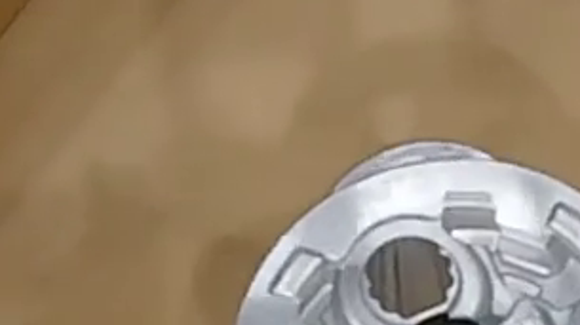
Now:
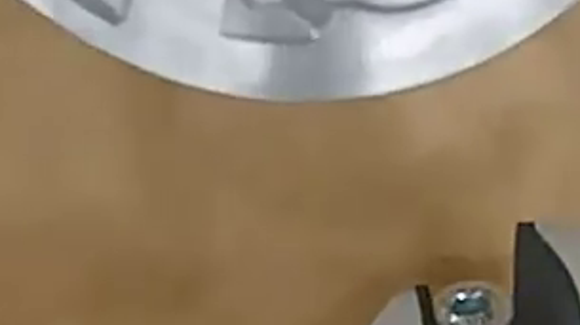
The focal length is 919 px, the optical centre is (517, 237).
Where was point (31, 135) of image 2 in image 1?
out of view
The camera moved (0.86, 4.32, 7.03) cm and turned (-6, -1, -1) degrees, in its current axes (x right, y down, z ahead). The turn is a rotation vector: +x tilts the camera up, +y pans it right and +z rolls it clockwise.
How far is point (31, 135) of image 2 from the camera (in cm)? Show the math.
In image 1: out of view, so can't triangulate
Depth ≈ 12.4 cm
